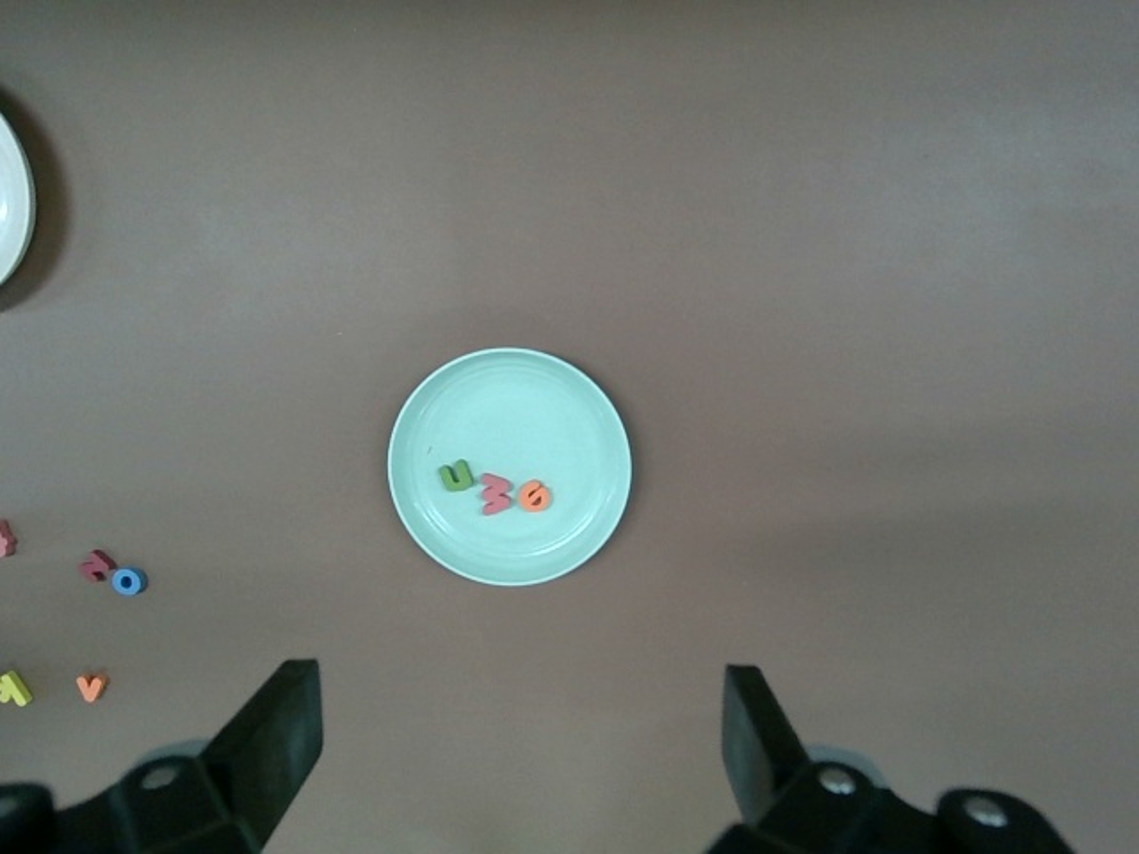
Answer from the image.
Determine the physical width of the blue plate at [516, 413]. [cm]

19.9 cm.

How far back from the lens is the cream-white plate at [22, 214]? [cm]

54.2 cm.

